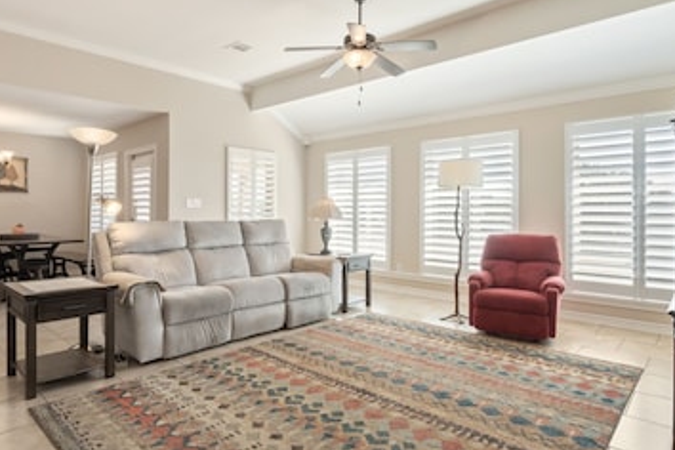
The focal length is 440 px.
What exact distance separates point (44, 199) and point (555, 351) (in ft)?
25.9

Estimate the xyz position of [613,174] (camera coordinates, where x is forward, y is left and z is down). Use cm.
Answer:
(462, -270, -52)

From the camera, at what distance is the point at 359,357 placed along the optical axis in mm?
3525

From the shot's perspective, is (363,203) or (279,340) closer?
(279,340)

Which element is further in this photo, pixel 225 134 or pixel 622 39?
pixel 225 134

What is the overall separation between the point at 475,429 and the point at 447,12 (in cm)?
337

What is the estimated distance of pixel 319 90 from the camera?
5.40 metres

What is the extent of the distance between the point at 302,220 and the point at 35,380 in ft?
16.2

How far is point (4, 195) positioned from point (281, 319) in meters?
5.87

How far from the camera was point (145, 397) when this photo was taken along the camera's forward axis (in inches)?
106

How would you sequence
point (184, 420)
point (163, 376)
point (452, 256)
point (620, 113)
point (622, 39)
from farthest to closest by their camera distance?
point (452, 256) > point (620, 113) > point (622, 39) > point (163, 376) > point (184, 420)

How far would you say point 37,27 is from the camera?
399 cm

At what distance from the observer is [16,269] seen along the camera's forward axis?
577cm

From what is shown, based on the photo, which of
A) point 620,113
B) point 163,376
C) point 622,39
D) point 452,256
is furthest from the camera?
point 452,256

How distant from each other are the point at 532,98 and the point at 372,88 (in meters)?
1.78

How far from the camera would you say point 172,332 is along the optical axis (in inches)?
132

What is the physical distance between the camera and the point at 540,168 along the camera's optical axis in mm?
5072

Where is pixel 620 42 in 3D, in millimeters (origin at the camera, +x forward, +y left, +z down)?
(3892, -2373, -1563)

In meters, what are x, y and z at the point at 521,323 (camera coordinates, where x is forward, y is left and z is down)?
(4.10, -1.58, 0.85)

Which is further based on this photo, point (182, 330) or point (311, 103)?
point (311, 103)

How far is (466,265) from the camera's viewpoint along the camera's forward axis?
18.6 ft

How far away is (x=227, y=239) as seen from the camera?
4.52 metres

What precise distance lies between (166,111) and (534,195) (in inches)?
174
